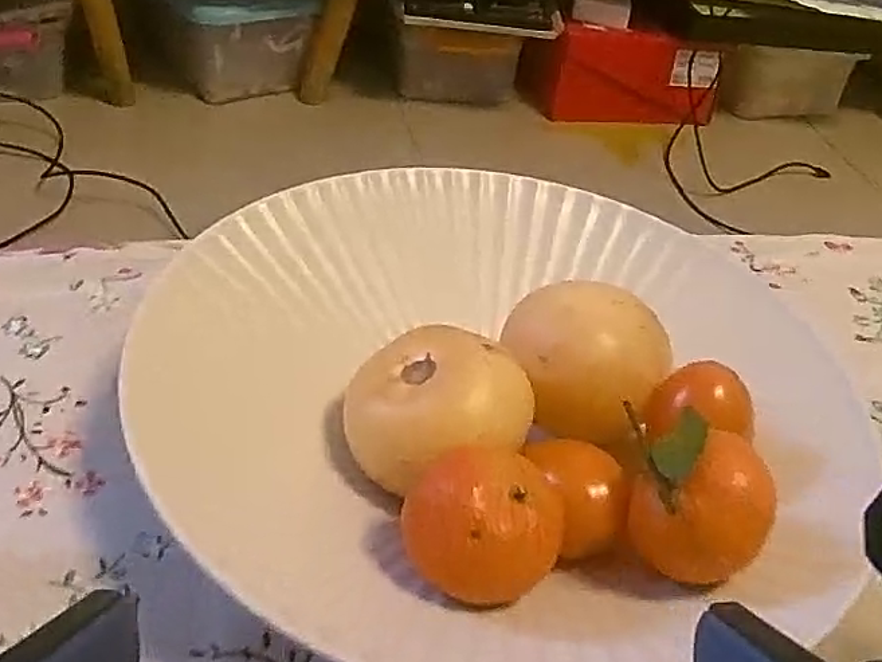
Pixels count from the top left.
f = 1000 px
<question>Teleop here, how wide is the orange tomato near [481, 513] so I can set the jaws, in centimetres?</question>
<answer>3.7 centimetres</answer>
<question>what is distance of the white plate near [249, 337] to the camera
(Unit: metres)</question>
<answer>0.285 metres</answer>
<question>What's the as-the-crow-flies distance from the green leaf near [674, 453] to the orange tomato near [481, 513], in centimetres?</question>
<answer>5.1 centimetres</answer>
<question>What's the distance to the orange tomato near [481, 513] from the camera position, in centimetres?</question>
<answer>22.2 centimetres</answer>
